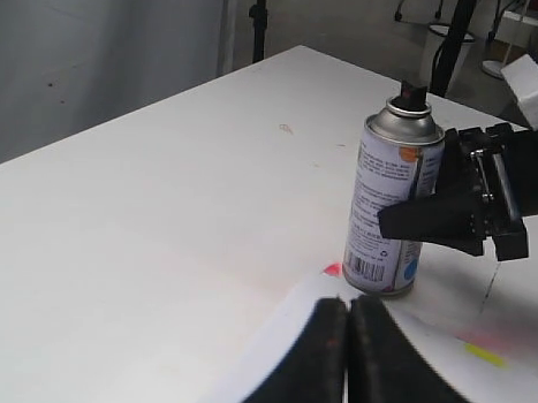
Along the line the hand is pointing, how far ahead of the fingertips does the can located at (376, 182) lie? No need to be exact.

11 inches

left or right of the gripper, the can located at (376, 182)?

right

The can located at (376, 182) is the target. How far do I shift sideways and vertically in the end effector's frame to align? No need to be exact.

right 1 inch, then down 2 inches

